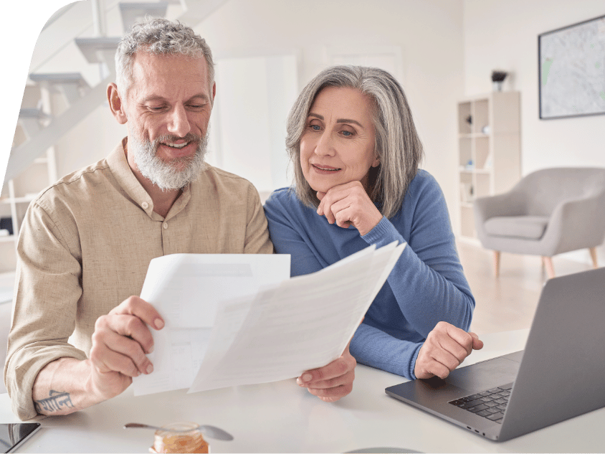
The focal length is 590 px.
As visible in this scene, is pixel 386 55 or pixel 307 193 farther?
pixel 386 55

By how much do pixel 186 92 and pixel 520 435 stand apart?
933 millimetres

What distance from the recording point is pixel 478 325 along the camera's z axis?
12.0 ft

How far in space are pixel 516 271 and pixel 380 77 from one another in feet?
13.9

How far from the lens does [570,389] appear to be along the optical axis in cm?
85

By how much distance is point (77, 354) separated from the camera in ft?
3.54

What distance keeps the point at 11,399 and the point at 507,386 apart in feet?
2.72

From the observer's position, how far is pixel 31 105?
643 cm

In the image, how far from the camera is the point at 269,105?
6861 mm

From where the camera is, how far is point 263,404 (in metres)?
0.97

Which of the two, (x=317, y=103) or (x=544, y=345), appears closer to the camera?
(x=544, y=345)

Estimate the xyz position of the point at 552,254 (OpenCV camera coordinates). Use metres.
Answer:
(1.96, 0.21, 4.64)

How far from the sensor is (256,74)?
6.81 m

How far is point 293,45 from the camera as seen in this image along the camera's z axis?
7.05 metres

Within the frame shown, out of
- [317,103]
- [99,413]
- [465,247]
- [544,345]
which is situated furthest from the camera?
[465,247]

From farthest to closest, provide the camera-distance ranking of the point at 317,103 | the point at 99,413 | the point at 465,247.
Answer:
the point at 465,247, the point at 317,103, the point at 99,413

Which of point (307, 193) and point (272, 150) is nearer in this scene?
point (307, 193)

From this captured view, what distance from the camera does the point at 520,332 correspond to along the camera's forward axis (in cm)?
134

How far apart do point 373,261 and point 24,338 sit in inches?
27.8

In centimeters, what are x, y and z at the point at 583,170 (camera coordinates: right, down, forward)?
(245, -49, 513)

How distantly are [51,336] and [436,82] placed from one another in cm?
698

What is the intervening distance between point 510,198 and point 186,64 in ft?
15.5

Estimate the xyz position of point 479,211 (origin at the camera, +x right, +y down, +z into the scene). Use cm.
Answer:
(159, -14, 530)
